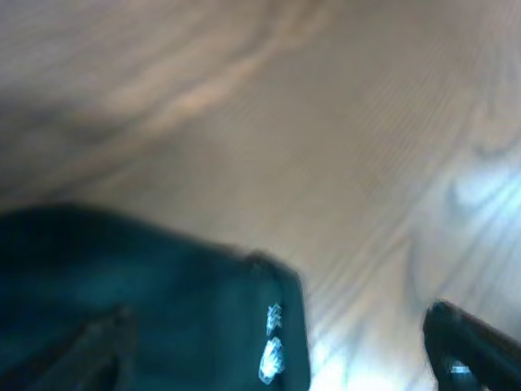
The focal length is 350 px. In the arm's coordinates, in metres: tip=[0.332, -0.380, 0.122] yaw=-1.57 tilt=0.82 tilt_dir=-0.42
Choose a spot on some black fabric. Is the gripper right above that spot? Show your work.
Black fabric: pixel (38, 266)
Going straight down, the gripper lands at: (191, 306)
Offset right in the image ≈ -0.081 m
Offset up in the image ≈ 0.019 m
Image right, in the arm's axes = (cos(yaw), sin(yaw)) = (cos(-1.57), sin(-1.57)) = (0.001, -1.000)
Image up, in the arm's axes = (-sin(yaw), cos(yaw)) = (1.000, 0.001)
Move = offset right × image right + offset up × image up = -0.081 × (0.001, -1.000) + 0.019 × (1.000, 0.001) = (0.019, 0.081) m
Goal = tip + move = (0.332, -0.380) + (0.019, 0.081) = (0.351, -0.299) m
Length of the move = √(0.019² + 0.081²) = 0.083 m
Lined up (within 0.02 m)? 0.083 ≥ 0.02, so no
